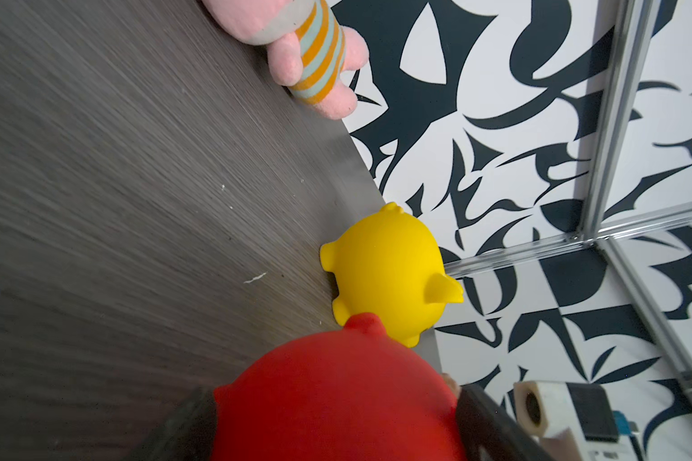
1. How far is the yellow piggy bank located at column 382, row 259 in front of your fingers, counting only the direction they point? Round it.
0.15 m.
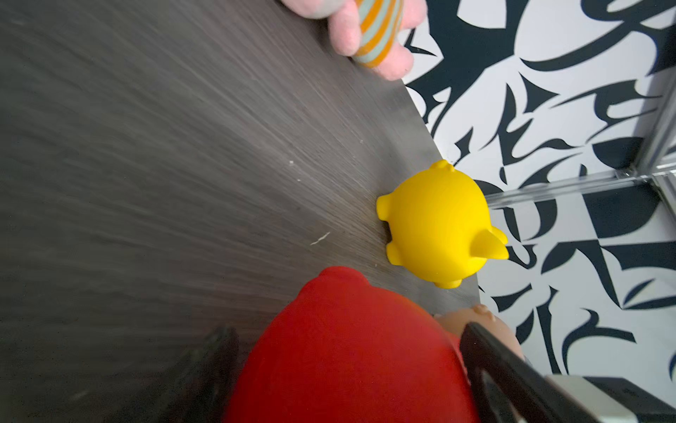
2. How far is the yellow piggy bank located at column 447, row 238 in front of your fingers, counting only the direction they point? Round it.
0.12 m.
